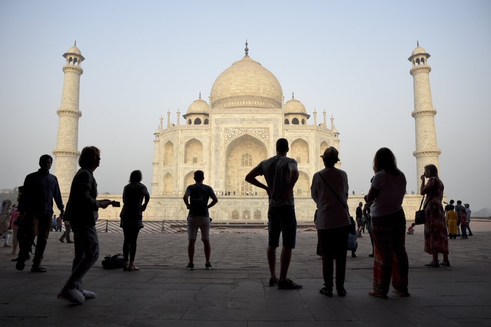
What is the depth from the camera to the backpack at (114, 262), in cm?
477.0
